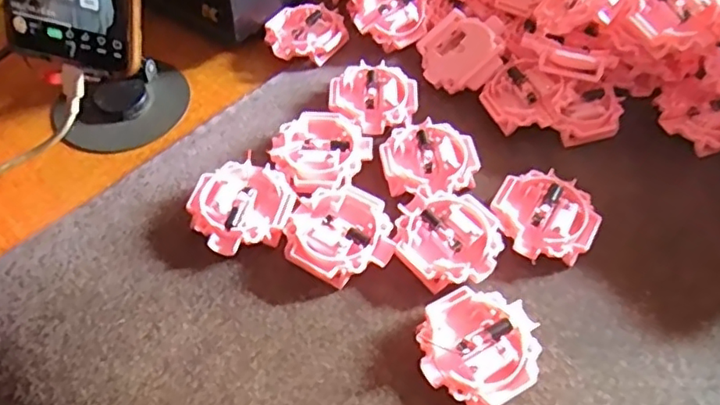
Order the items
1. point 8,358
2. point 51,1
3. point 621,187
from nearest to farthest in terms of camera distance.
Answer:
point 8,358 < point 51,1 < point 621,187

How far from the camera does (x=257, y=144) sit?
35.0 cm

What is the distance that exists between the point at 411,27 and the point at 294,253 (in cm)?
18.6

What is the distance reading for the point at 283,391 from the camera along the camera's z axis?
0.866 feet

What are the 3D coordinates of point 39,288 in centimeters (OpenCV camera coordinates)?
(-15.8, 4.2, 29.0)

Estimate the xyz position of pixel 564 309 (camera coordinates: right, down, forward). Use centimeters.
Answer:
(10.1, 5.2, 29.0)

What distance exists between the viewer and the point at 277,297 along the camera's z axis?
0.952 feet

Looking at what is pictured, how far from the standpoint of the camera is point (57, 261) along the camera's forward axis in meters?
0.299

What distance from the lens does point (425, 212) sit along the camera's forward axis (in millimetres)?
303

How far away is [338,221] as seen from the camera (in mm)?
301

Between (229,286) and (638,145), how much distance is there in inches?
9.85

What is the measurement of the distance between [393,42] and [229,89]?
11.2 cm

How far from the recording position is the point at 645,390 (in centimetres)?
26.8

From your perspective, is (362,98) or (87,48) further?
(362,98)

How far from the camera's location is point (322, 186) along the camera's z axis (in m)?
0.317

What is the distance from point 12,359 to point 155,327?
6.5 centimetres

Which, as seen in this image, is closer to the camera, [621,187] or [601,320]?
[601,320]

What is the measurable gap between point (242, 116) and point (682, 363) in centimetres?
27.1

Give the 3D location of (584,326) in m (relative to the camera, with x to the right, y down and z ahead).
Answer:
(0.108, 0.060, 0.285)

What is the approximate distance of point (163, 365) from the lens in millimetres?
268

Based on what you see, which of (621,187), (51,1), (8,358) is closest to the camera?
(8,358)

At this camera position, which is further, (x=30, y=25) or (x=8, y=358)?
(x=30, y=25)

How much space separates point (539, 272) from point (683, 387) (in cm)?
8.1
